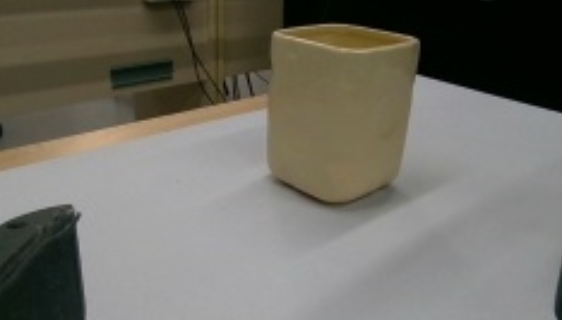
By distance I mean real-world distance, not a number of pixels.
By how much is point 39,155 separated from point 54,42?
1054 millimetres

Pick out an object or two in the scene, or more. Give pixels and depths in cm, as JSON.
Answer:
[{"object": "cream square cup", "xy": [347, 109], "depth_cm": 33.6}]

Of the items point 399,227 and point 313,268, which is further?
point 399,227

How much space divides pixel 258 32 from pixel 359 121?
152.9 cm

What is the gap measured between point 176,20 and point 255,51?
1.053ft

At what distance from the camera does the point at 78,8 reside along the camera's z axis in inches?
55.52

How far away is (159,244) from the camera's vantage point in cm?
31.5

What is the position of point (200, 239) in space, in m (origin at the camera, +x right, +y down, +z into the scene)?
(-0.050, 0.050, 0.321)

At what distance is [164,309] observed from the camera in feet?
0.849

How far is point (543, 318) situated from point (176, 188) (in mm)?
251

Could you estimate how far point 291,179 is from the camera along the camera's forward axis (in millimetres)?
381

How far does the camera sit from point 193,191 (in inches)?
15.10

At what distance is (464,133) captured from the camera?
0.524 metres

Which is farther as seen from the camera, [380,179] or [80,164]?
[80,164]

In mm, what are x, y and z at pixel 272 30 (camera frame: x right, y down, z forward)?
(-32, -448, 1846)

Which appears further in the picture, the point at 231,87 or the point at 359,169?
the point at 231,87

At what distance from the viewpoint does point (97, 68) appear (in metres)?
1.511

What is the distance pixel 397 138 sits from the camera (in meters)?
0.377
